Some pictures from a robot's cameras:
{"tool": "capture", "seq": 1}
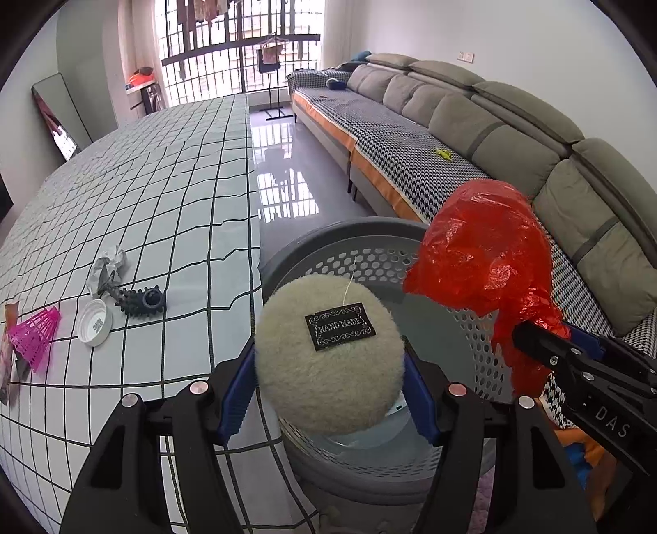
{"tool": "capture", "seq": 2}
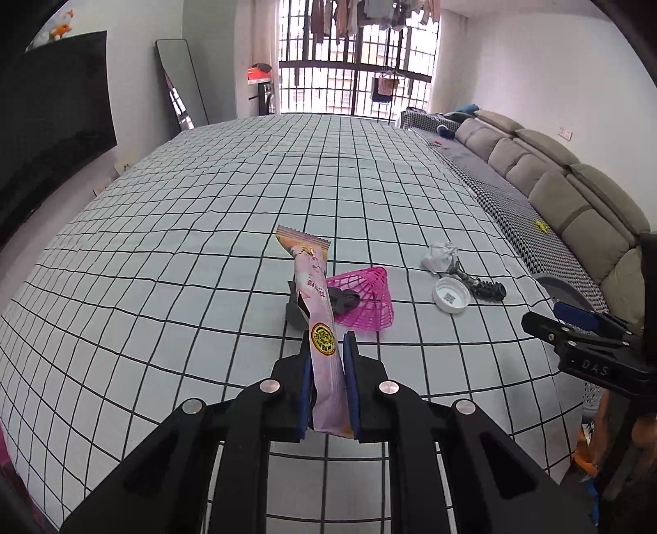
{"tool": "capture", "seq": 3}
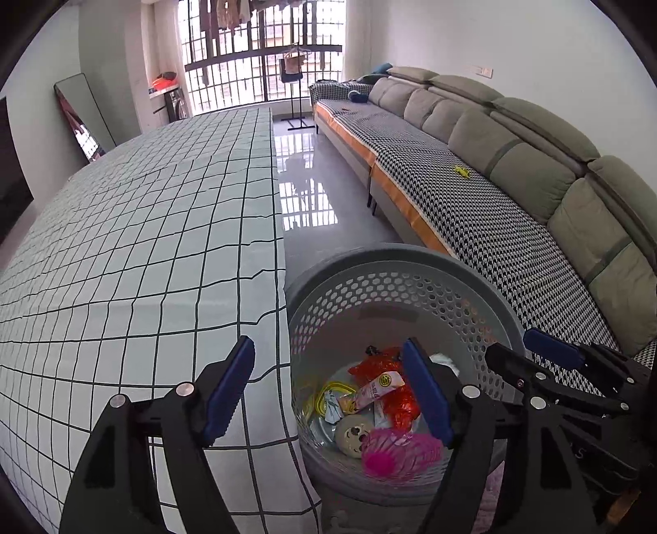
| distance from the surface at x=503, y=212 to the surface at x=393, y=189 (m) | 0.495 |
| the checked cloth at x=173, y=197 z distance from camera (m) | 0.322 |
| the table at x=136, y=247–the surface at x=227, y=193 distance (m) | 0.146 |
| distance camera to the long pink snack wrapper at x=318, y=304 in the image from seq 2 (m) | 0.120 |
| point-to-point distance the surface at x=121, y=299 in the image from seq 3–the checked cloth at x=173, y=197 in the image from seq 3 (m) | 0.193 |
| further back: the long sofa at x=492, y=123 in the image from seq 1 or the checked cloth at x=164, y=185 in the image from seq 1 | long sofa |
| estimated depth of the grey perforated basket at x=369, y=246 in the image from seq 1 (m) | 0.278 |
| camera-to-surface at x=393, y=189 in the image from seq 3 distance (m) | 1.039 |
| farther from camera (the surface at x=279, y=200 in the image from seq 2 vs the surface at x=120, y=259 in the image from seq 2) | surface at x=279, y=200 in the image from seq 2 |
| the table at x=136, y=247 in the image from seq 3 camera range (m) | 0.250 |
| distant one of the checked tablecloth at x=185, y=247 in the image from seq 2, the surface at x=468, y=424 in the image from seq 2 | checked tablecloth at x=185, y=247 in the image from seq 2 |
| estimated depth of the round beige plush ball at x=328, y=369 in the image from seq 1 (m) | 0.086 |
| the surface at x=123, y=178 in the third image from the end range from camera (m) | 0.299 |
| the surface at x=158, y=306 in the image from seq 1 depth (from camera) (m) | 0.150 |
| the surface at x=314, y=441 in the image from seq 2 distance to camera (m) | 0.143 |
